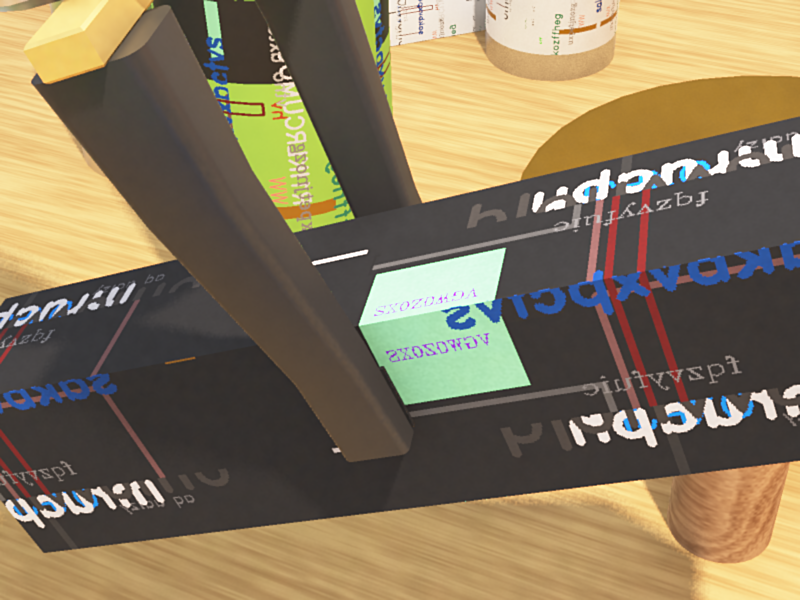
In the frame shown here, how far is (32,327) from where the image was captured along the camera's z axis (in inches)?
10.27

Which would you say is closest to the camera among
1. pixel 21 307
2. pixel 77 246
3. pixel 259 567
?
pixel 21 307

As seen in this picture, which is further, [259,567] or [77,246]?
[77,246]

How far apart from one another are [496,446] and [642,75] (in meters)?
0.430

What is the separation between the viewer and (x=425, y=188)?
53.5 centimetres

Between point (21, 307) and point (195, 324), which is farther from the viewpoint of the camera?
point (21, 307)

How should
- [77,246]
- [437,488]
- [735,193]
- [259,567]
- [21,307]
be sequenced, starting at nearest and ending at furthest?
[735,193] < [437,488] < [21,307] < [259,567] < [77,246]

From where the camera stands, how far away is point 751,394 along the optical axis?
0.203 metres

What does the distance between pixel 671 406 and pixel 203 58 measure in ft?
0.675

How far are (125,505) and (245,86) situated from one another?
0.150 m

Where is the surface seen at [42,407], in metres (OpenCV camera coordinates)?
(-0.074, 0.022, 0.242)

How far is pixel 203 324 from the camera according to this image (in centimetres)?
23.3

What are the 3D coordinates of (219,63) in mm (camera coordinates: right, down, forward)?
(-55, -72, 356)

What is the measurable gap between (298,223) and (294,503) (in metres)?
0.160

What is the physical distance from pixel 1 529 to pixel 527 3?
36.1 cm

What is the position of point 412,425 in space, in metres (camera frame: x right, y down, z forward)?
(0.002, 0.024, 0.222)

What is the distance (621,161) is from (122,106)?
10.0 cm

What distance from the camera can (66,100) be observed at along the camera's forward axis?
160 millimetres

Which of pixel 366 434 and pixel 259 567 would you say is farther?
pixel 259 567

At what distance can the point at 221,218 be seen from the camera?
17.3 centimetres

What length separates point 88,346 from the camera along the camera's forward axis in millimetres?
244

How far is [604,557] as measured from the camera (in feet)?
1.201

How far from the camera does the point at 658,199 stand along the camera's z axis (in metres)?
0.206
